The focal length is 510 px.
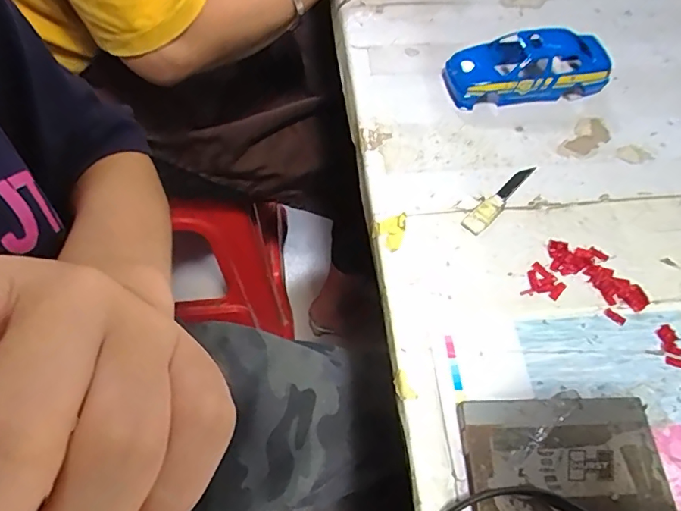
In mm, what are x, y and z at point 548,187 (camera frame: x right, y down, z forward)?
(151, -49, 371)

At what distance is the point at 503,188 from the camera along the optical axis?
37.1 cm

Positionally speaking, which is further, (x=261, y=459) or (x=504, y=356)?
(x=261, y=459)

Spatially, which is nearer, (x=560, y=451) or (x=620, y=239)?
(x=560, y=451)

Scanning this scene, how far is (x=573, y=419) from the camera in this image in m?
0.269

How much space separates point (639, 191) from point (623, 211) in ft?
0.079

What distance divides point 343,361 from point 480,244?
22.6cm

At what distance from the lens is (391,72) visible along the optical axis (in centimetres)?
44.7

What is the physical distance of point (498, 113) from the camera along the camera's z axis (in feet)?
1.383

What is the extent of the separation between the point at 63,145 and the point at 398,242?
209mm

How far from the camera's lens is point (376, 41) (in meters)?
0.470

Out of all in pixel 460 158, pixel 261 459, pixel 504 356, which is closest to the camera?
pixel 504 356

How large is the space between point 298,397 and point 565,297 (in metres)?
0.264

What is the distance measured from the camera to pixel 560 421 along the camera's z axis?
0.878 feet

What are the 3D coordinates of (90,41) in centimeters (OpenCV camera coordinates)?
(-22.0, -18.8, 45.2)

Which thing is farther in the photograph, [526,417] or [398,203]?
[398,203]

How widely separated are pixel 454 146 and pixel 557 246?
0.111 meters

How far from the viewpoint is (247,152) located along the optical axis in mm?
632

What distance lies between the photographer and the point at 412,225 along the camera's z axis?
1.161 ft

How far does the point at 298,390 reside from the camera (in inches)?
19.14

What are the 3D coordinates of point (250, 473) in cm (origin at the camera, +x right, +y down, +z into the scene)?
(-8.0, 19.4, 44.6)

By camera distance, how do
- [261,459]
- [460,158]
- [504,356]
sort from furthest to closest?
[261,459] > [460,158] > [504,356]

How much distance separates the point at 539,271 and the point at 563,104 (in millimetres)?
173
